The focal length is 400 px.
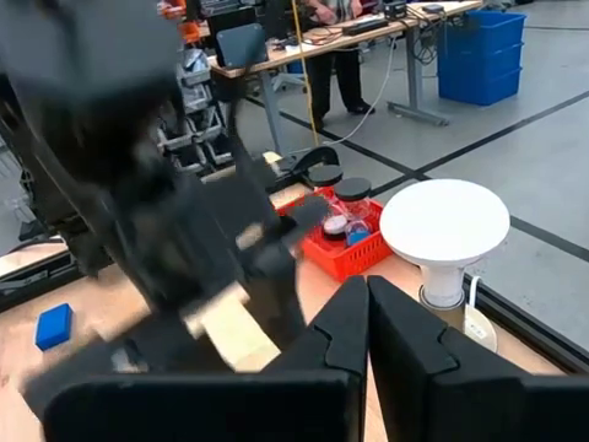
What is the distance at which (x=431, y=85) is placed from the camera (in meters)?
3.67

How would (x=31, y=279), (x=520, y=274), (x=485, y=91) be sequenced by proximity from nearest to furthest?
(x=31, y=279) → (x=520, y=274) → (x=485, y=91)

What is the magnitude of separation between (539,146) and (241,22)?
193.9cm

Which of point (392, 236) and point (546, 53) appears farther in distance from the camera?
point (546, 53)

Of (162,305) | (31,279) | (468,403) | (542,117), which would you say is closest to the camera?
(468,403)

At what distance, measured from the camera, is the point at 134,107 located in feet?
0.50

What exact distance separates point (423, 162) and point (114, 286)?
2.24 m

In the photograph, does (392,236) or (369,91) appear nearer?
(392,236)

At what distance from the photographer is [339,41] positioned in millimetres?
2376

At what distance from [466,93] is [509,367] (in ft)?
11.64

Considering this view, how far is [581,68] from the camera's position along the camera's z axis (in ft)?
10.71

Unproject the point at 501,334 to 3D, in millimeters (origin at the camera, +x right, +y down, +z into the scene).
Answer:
(206, 113, 378)

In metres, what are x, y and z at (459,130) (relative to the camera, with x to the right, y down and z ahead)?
(1.198, -0.654, 2.790)

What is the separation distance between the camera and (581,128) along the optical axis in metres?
2.43

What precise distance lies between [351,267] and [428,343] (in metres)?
0.42

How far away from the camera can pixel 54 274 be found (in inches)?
24.61

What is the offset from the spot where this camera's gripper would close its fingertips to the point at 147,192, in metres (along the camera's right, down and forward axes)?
(-0.084, -0.032, 0.074)

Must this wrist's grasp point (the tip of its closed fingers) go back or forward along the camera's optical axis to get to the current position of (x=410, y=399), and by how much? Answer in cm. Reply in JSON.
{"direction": "back", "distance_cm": 4.3}

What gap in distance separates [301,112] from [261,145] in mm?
785

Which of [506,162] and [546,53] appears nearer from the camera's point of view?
[506,162]

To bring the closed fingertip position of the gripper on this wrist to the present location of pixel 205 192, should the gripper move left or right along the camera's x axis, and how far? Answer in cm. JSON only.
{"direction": "left", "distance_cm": 5.7}

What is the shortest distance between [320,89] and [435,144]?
1.02 metres

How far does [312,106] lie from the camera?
3.20 m

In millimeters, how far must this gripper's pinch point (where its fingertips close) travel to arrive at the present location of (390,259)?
416

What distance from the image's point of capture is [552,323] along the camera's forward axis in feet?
4.33

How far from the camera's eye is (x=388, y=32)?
8.362 ft

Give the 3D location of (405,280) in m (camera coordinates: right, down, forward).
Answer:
(0.135, 0.072, 0.473)
